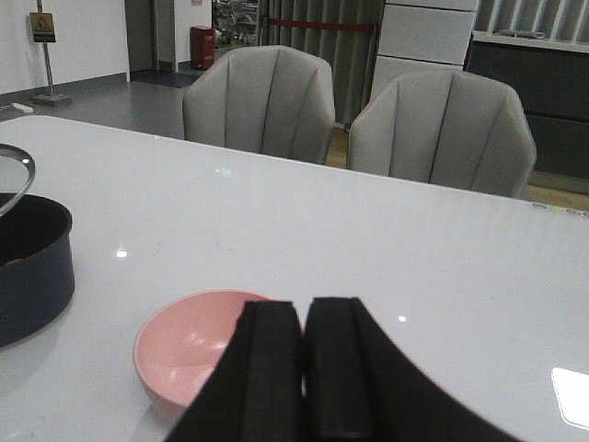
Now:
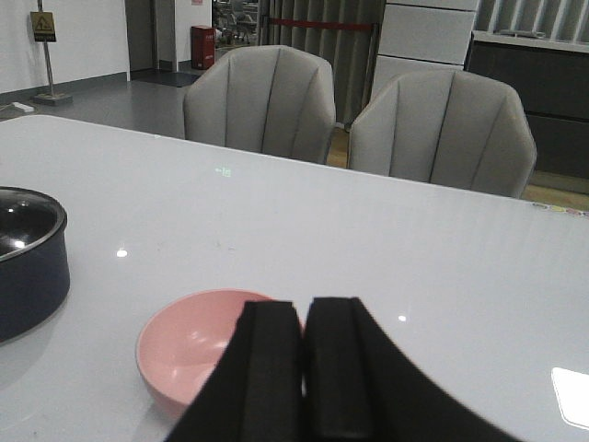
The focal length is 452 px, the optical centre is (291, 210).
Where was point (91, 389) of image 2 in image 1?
[90, 391]
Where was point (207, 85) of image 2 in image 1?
[206, 85]
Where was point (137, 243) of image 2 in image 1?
[136, 244]
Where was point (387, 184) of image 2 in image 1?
[387, 184]
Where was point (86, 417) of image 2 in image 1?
[84, 419]
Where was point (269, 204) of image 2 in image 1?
[268, 205]
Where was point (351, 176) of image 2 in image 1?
[350, 176]
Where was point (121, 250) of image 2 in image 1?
[120, 250]
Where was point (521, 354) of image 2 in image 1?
[521, 355]
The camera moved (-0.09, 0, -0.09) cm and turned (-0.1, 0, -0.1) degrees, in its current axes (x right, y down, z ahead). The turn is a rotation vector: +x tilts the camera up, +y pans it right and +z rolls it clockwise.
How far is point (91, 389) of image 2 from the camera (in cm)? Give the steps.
Same point in image 1: (90, 391)
Lens distortion: small
Corrected for the turn = (90, 391) rotated by (0.1, 0, 0.1) degrees = (90, 390)
Parallax in x = 90 - 91 = -1 px, too small to triangulate
Depth by eye: about 37.8 cm
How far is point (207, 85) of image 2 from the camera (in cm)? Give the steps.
Same point in image 1: (206, 85)
Lens distortion: small
Corrected for the turn = (206, 85) rotated by (0.1, 0, 0.1) degrees = (206, 84)
Parallax in x = 206 - 207 = -1 px, too small to triangulate
Depth by eye: about 137.9 cm
